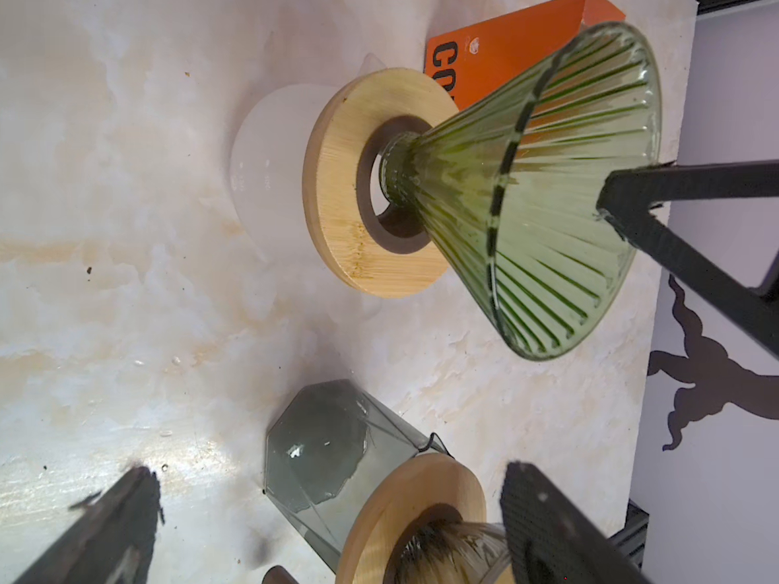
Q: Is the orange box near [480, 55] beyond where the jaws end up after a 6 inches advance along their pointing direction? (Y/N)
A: Y
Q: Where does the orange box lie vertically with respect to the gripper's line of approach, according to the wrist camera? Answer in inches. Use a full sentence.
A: In the wrist view, the vertical jog that puts the tool tip in line with the orange box is 2.4 inches up.
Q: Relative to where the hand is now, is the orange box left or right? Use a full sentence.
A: For alignment with the orange box, the direction of travel is right.
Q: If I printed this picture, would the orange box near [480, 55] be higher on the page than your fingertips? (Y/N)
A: Y.
